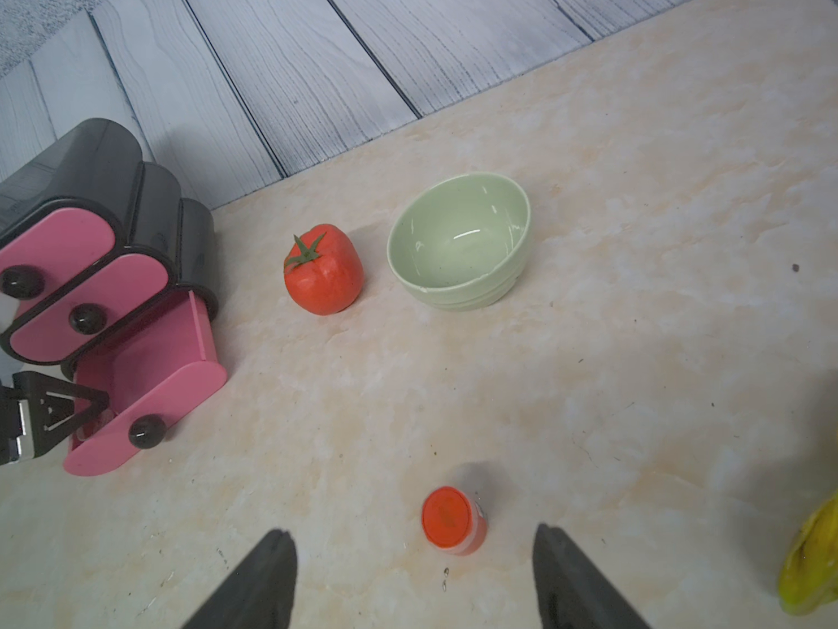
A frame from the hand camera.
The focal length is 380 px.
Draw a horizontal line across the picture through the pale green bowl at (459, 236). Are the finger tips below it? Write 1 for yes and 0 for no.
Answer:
1
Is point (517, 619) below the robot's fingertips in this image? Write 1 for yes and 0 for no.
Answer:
1
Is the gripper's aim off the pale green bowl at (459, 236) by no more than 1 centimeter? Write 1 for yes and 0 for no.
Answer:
0
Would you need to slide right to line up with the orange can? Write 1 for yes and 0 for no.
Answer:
1
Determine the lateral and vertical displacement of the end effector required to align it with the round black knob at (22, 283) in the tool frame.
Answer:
35.3 centimeters to the left; 3.8 centimeters down
